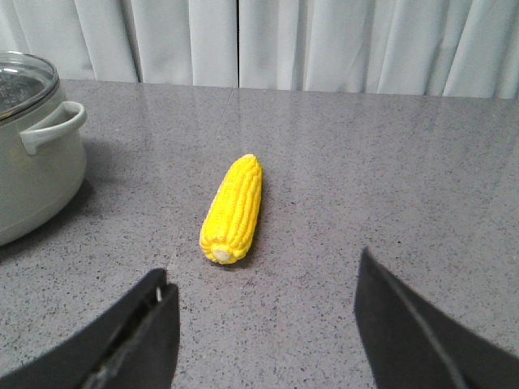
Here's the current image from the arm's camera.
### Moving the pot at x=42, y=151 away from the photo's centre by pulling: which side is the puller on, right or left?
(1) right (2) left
2

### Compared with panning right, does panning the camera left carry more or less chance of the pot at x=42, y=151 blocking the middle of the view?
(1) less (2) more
2

